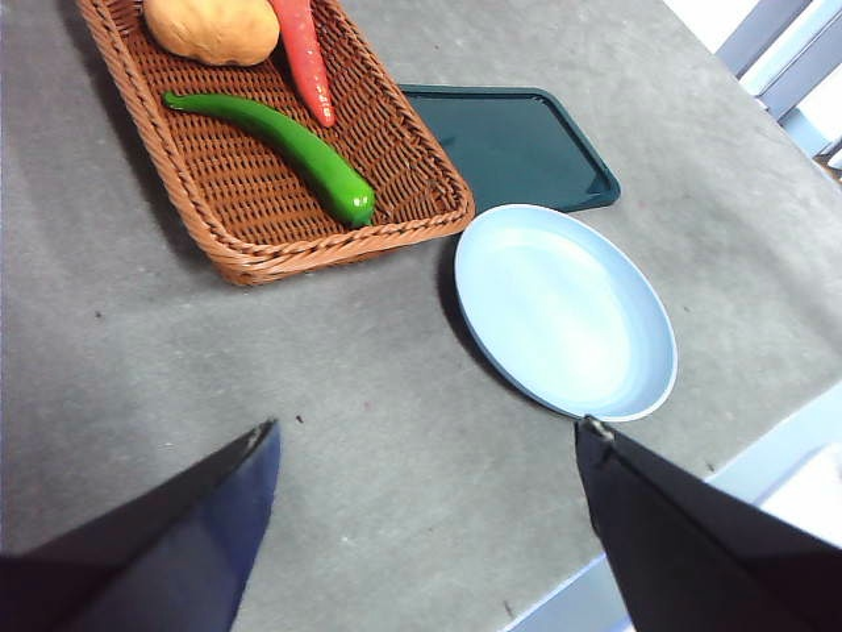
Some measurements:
**Question:** Rotating the image by a half turn, which half holds the basket located at (246, 210), right or left?
**Answer:** Right

**Question:** If you cropped rows off the bottom of the photo one at a time, which of the pepper located at (346, 196) or the carrot would disappear first?
**Answer:** The pepper

**Question:** Would you disagree or agree with calling it a mistake to say the pepper located at (346, 196) is left of the gripper from the camera's view?
**Answer:** Disagree

**Question:** Which way does the blue plate located at (562, 312) travel if it's shoved inward, toward the photo's middle, right or left?
**Answer:** Left

